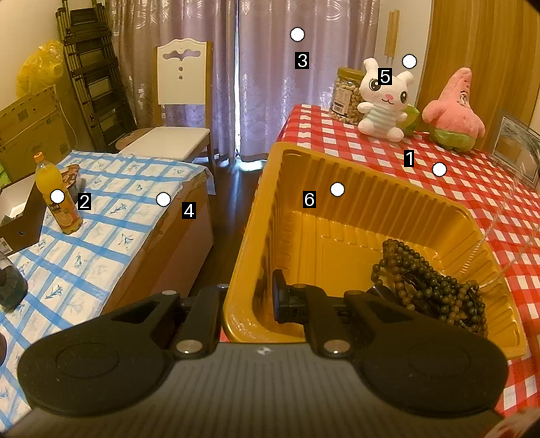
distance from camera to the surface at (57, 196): 55.5 centimetres.
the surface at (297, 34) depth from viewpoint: 119.0 centimetres.
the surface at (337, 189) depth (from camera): 24.7 centimetres.
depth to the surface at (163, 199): 75.9 centimetres.
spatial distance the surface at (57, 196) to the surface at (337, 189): 74.5 centimetres.
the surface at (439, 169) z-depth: 46.3 centimetres.
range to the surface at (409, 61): 62.0 centimetres.
